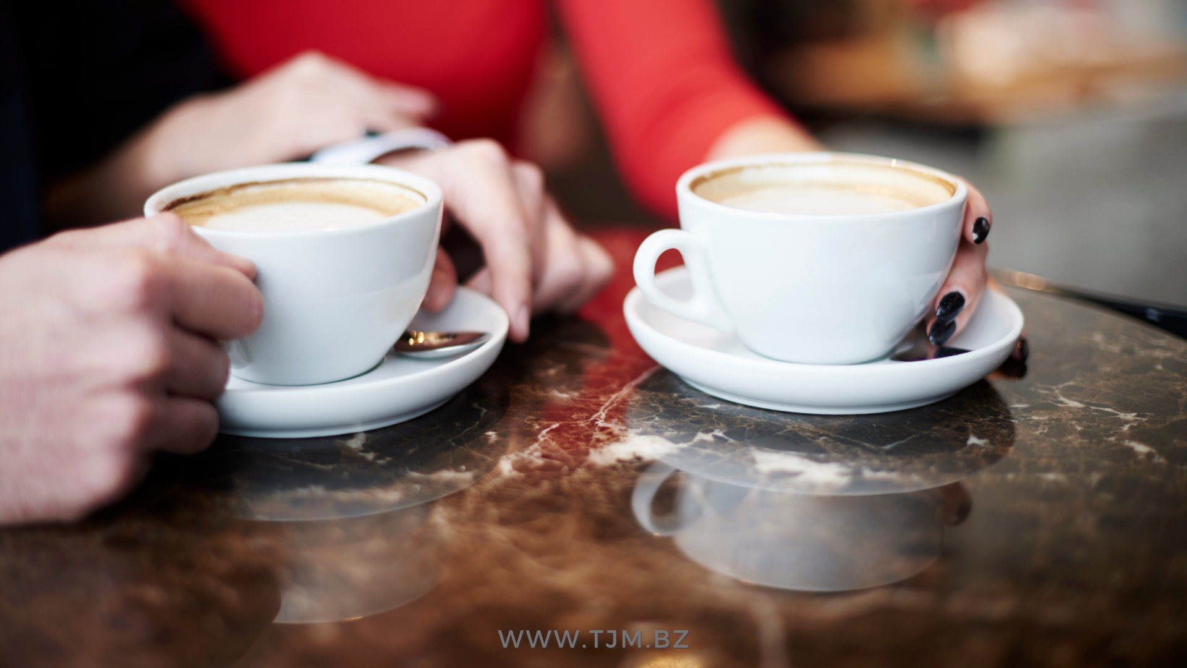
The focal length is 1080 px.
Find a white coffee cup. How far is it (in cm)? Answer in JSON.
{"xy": [810, 260], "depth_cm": 38.6}
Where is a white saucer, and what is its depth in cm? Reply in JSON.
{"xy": [816, 380], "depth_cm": 38.1}
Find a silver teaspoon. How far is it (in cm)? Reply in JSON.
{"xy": [438, 344], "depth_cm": 42.7}
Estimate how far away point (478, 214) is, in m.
0.479
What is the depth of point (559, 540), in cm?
32.6
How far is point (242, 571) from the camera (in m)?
0.314
